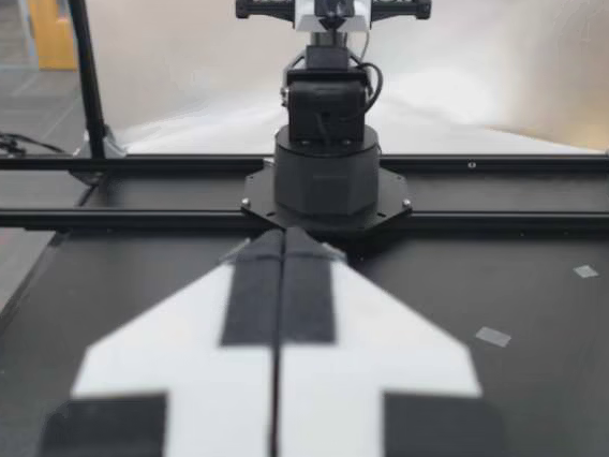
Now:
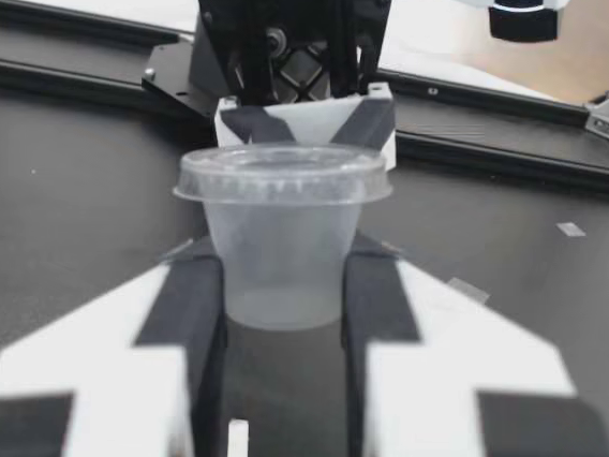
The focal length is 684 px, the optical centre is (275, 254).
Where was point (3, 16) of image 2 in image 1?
[135, 168]
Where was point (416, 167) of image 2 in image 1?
[456, 237]
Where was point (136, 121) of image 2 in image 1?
[241, 239]
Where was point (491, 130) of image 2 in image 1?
[523, 191]
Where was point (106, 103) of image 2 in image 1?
[218, 228]
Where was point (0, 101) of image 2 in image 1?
[145, 240]
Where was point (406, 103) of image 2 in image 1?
[450, 180]
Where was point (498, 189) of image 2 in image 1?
[525, 245]
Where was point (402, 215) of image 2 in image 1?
[444, 281]
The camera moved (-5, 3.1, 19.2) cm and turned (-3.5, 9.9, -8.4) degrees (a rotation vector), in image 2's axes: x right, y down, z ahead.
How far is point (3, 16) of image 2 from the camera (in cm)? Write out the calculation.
Match in image 1: (135, 168)
Lens distortion: small
Corrected for the turn = (135, 168) rotated by (3.5, -9.9, 8.4) degrees = (23, 90)
Parallax in y = 90 - 16 = 74 px
Pixels from centre = 90 - 254 = -164 px
Depth = (focal length × move down - pixels from centre × move ahead) / parallax = (684 × 3.1 - (-164) × 19.2) / 74 = (2120.4 - (-3148.8)) / 74 = 5269.2 / 74 = 71.2 cm
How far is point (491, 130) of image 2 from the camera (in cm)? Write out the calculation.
Match in image 1: (523, 191)
Lens distortion: small
Corrected for the turn = (523, 191) rotated by (3.5, -9.9, 8.4) degrees = (406, 180)
Parallax in x = 406 - 491 = -85 px
Pixels from centre = 406 - 275 = 131 px
Depth = (focal length × move right - pixels from centre × move ahead) / parallax = (684 × (-5) - 131 × 19.2) / (-85) = (-3420 - 2515.2) / (-85) = -5935.2 / (-85) = 69.8 cm
